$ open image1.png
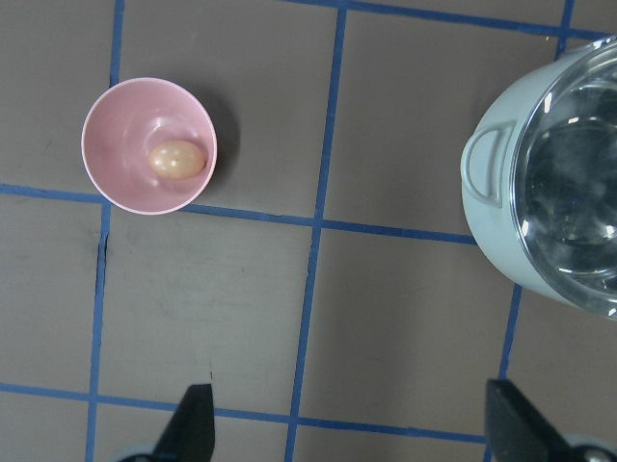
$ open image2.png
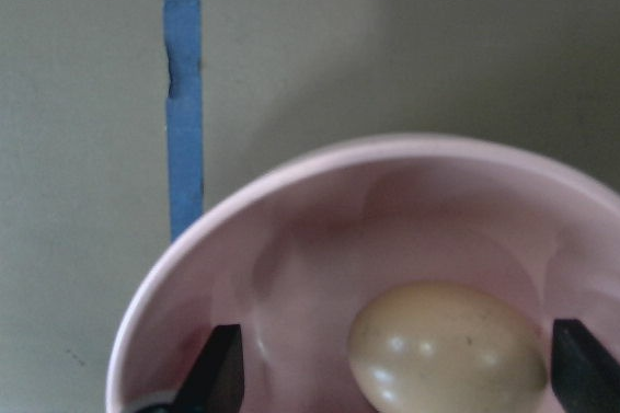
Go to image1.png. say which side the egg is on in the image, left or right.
left

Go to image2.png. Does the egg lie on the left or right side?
right

